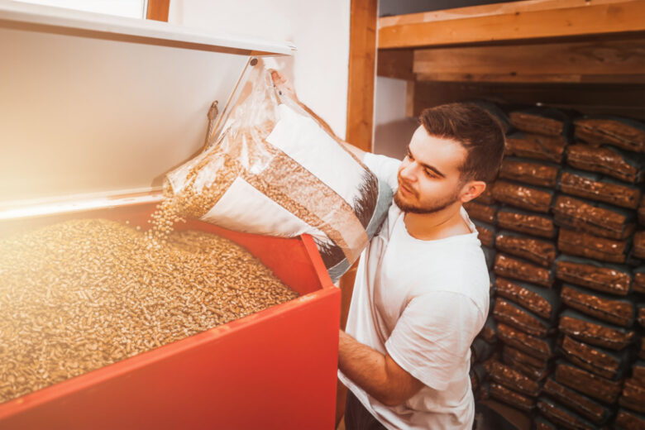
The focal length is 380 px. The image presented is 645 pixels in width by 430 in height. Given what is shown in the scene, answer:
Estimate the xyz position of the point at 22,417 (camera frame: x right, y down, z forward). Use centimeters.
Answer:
(-37, 25, 46)

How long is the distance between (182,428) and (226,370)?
113 millimetres

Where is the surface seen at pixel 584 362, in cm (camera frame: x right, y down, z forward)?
(129, 73, 187)

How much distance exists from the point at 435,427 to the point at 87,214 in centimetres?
126

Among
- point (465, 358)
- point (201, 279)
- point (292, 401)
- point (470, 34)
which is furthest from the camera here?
point (470, 34)

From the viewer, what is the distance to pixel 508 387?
219 cm

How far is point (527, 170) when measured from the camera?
186 cm

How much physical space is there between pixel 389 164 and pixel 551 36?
0.77 meters

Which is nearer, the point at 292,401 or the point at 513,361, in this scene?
the point at 292,401

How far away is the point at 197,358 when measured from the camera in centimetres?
60

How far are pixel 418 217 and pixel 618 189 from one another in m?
1.11

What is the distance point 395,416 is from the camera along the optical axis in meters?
1.21

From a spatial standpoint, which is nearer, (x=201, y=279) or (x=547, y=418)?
(x=201, y=279)

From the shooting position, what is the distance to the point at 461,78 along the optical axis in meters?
2.06

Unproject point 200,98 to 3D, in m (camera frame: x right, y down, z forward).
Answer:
(-0.35, -0.33, 1.07)

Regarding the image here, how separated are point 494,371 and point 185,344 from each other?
2.14 meters

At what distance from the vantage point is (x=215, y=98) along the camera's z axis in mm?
1101

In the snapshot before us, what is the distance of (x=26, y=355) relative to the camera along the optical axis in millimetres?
670

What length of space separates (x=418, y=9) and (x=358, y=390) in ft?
5.93

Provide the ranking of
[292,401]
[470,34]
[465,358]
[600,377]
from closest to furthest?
1. [292,401]
2. [465,358]
3. [470,34]
4. [600,377]

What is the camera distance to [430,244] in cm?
110

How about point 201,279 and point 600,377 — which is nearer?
point 201,279

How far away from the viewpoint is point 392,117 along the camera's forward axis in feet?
7.18
